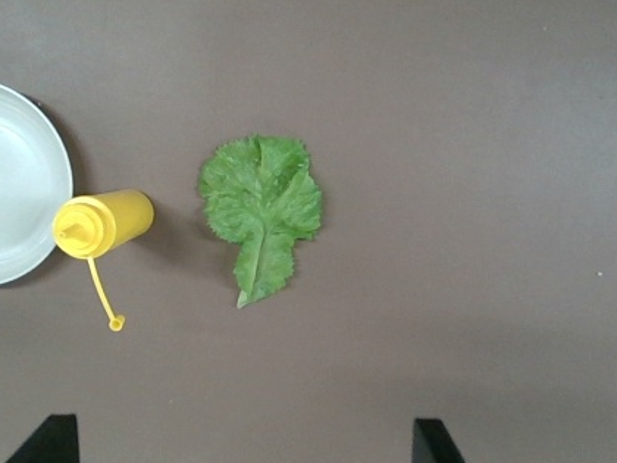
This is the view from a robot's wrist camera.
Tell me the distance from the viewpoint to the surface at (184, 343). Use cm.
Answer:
57.9 cm
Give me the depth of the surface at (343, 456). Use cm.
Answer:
60.0 cm
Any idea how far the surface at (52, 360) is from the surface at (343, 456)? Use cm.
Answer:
31.8 cm
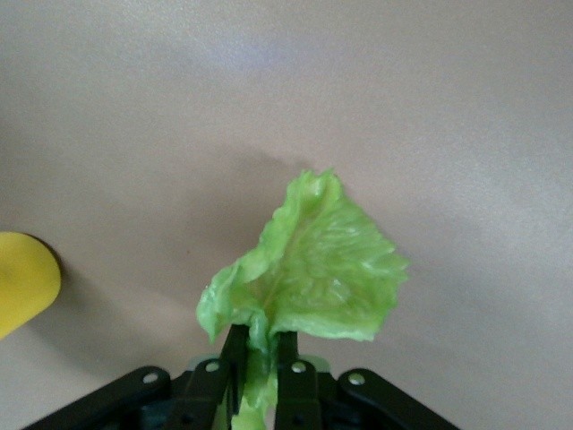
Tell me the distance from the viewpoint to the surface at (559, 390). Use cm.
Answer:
20.0 cm
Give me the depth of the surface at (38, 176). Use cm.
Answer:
17.7 cm
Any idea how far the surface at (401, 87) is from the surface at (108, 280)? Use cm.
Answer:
18.2 cm
